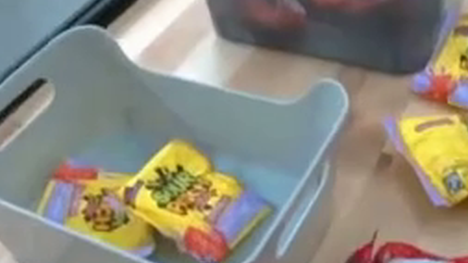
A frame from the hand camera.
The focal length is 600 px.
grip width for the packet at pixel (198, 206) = 73 millimetres
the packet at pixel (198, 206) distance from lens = 339 millimetres
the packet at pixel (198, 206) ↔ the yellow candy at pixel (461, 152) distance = 154 millimetres
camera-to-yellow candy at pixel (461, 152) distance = 345 millimetres
